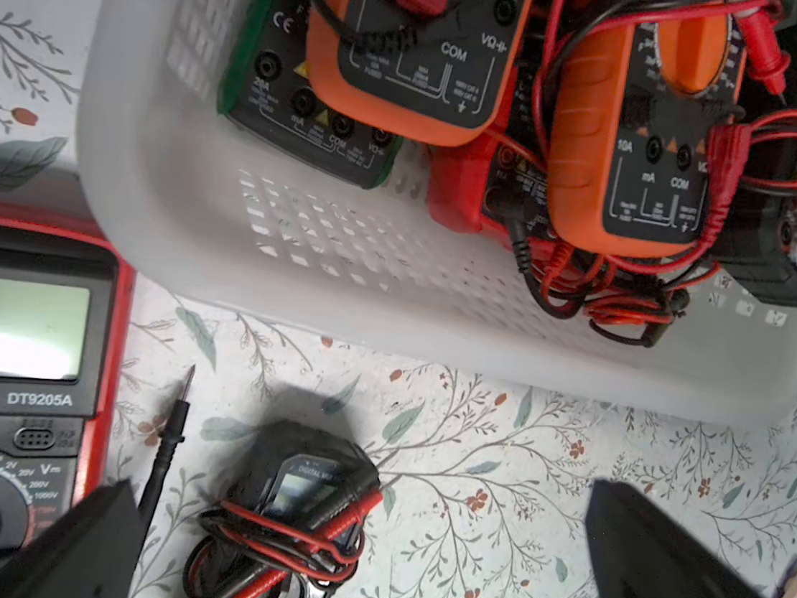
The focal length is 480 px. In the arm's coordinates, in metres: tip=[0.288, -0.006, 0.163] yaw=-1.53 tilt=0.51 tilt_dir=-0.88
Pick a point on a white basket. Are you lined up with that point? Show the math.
White basket: at (253, 233)
Spot straight below the gripper: (227, 297)
Error right in the image ≈ -0.005 m, ignoring height (the point only appears right of the landing spot because of the viewpoint)
Error up in the image ≈ 0.041 m
Image right, in the arm's axes = (cos(yaw), sin(yaw)) = (cos(-1.53), sin(-1.53)) = (0.041, -0.999)
Image up, in the arm's axes = (-sin(yaw), cos(yaw)) = (0.999, 0.041)
Move = error right × image right + error up × image up = -0.005 × (0.041, -0.999) + 0.041 × (0.999, 0.041) = (0.041, 0.007) m
Target = tip + move = (0.288, -0.006) + (0.041, 0.007) = (0.329, 0.001) m
Distance to move = √(0.041² + 0.007²) = 0.042 m
Lined up (within 0.02 m)? 0.042 ≥ 0.02, so no
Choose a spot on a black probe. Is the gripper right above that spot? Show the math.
Black probe: at (171, 434)
Spot straight below the gripper: (227, 297)
Error right in the image ≈ -0.030 m
Error up in the image ≈ -0.053 m
Image right, in the arm's axes = (cos(yaw), sin(yaw)) = (cos(-1.53), sin(-1.53)) = (0.041, -0.999)
Image up, in the arm's axes = (-sin(yaw), cos(yaw)) = (0.999, 0.041)
Move = error right × image right + error up × image up = -0.030 × (0.041, -0.999) + (-0.053) × (0.999, 0.041) = (-0.054, 0.028) m
Target = tip + move = (0.288, -0.006) + (-0.054, 0.028) = (0.234, 0.022) m
Distance to move = √((-0.054)² + 0.028²) = 0.061 m
Lined up (within 0.02 m)? 0.061 ≥ 0.02, so no
